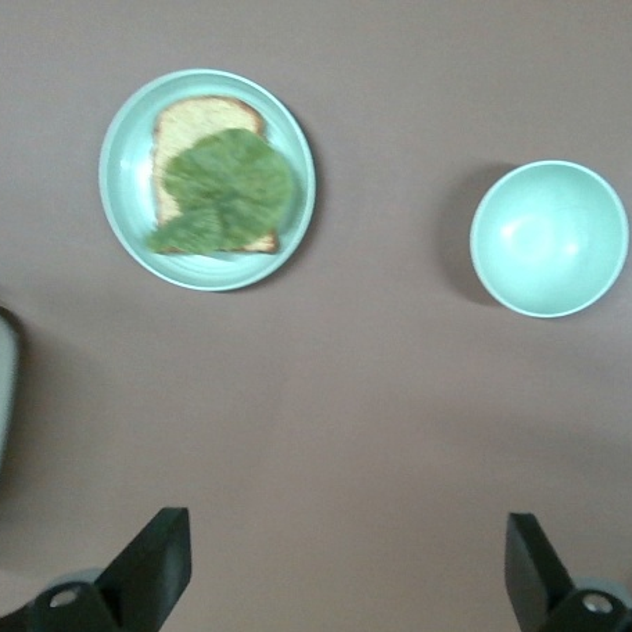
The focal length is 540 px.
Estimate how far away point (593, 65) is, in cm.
49.3
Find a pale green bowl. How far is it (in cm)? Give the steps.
Position in the image: (549, 229)
Opposite edges: (470, 239), (628, 239)
Apparent span = 628 - 470 = 158 px
Actual span ≈ 13.6 cm
Depth = focal length × actual span / apparent span = 540 × 13.6 / 158 = 46.5 cm
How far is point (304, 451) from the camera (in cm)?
55.9
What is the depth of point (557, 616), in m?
0.102
